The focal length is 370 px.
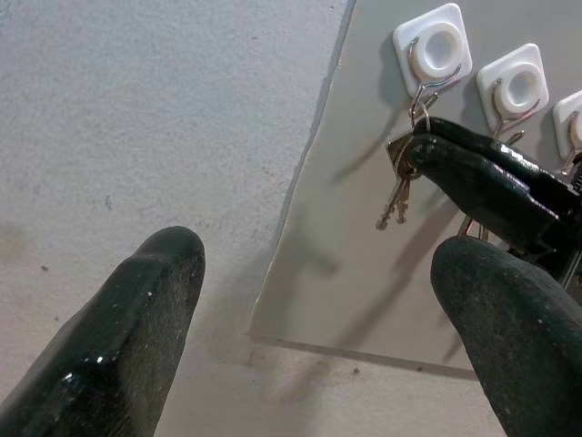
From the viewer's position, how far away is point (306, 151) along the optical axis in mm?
214

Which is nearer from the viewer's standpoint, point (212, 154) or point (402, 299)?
point (212, 154)

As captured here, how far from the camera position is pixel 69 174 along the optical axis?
0.192 metres

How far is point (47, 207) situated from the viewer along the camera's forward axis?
194 millimetres

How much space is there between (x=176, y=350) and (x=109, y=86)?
154 millimetres

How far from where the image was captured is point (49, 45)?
173mm

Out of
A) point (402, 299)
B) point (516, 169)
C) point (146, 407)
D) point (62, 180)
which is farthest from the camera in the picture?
point (402, 299)

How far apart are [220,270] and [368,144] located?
117 millimetres

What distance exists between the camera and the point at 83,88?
0.181 m

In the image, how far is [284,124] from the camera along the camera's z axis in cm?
20.7

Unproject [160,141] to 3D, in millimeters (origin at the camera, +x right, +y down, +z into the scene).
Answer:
(-72, -41, 197)

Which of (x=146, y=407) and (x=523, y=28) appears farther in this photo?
(x=523, y=28)

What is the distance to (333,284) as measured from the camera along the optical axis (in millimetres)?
244

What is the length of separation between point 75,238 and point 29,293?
0.138ft

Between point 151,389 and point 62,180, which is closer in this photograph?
point 151,389

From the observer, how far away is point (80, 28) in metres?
0.173

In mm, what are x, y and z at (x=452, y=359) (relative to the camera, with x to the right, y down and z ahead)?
(122, 109, 286)

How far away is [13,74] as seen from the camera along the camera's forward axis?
17.3cm

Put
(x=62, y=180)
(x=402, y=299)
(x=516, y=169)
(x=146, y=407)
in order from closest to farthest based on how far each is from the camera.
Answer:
(x=146, y=407) < (x=516, y=169) < (x=62, y=180) < (x=402, y=299)

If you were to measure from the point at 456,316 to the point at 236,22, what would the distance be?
0.172 metres

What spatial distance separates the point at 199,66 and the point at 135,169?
0.064m

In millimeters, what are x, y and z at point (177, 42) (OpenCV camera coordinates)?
(-59, -88, 184)

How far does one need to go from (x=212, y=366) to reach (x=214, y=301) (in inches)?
1.93
